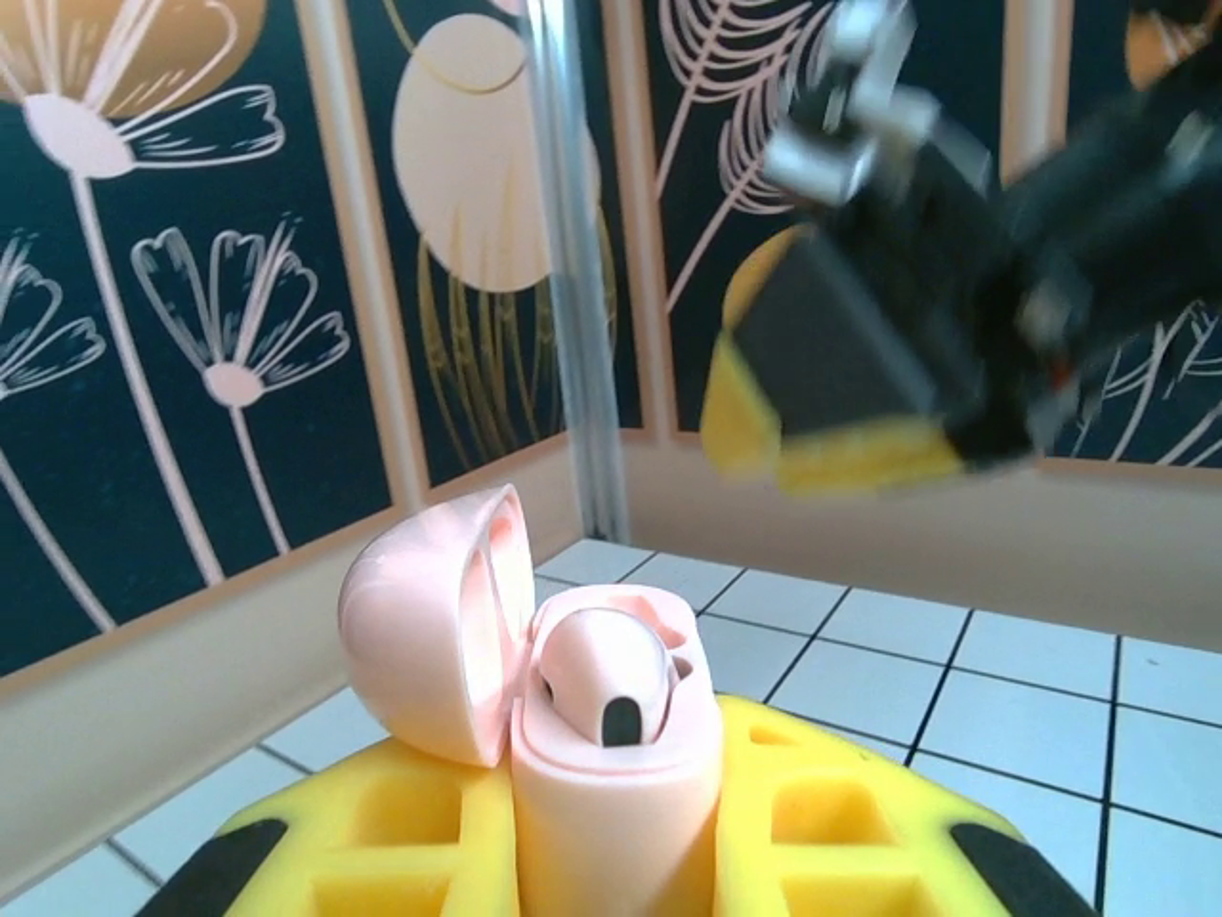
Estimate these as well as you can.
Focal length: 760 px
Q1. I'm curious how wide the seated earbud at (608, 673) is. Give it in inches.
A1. 0.5 inches.

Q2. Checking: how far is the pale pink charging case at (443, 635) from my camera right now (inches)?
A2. 2.6 inches.

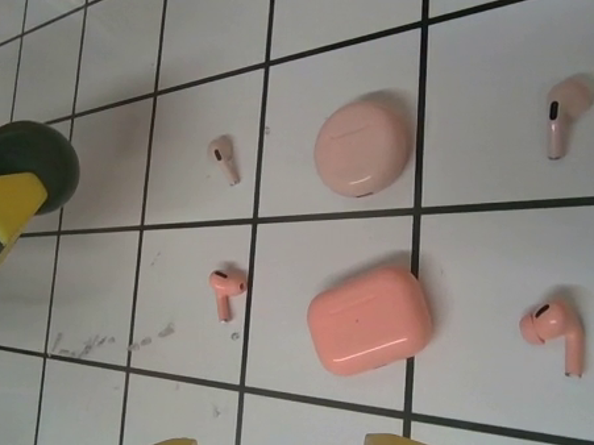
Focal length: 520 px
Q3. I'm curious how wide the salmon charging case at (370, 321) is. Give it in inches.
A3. 2.3 inches.

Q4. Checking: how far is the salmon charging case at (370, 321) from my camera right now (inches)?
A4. 9.6 inches.

